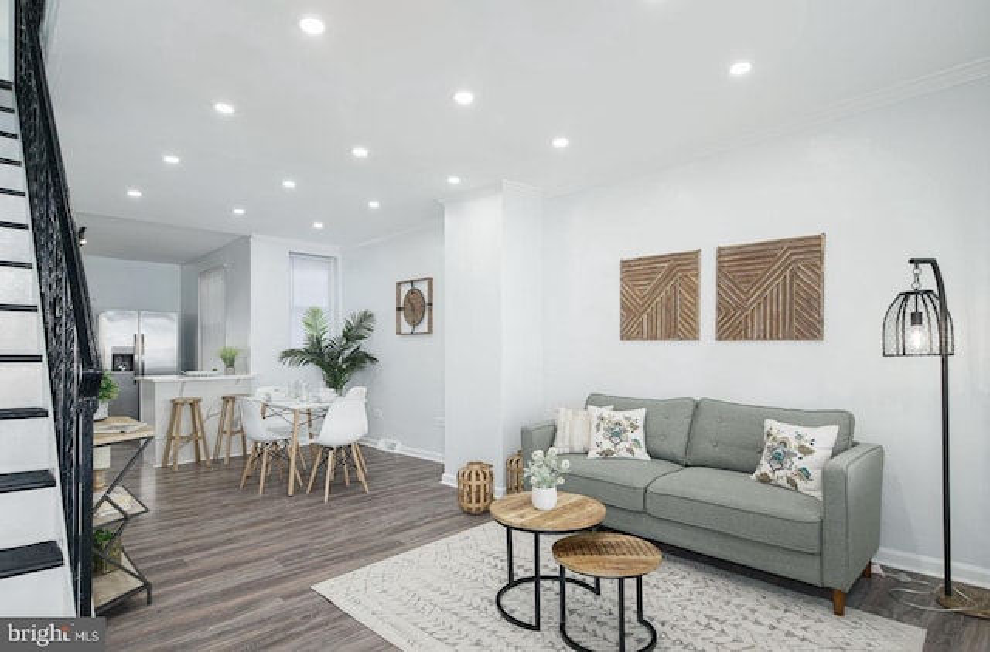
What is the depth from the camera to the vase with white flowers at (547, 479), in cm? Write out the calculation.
Edges: (556, 448), (534, 508)
Physical size across the line of sight: about 33.7 cm
Size in the image = sqrt((556 - 534)^2 + (508 - 448)^2) = 64 px
Focal length: about 530 px
Depth = focal length * physical size / size in the image = 530 * 33.7 / 64 = 279.1 cm
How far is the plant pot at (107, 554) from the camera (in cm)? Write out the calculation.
Edges: (107, 533), (107, 573)
Physical size across the line of sight: about 21.3 cm
Size in the image = 573 - 533 = 40 px
Depth = focal length * physical size / size in the image = 530 * 21.3 / 40 = 282.2 cm
